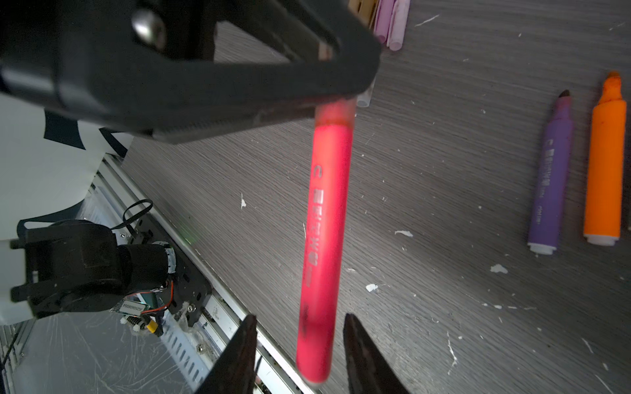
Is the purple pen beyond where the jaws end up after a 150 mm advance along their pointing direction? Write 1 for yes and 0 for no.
0
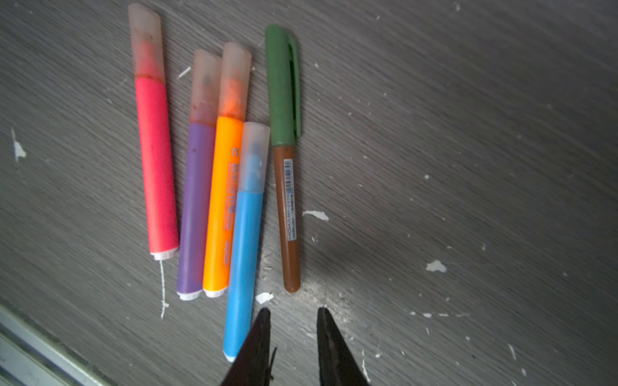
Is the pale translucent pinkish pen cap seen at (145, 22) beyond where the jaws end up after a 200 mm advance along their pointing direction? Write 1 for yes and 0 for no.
0
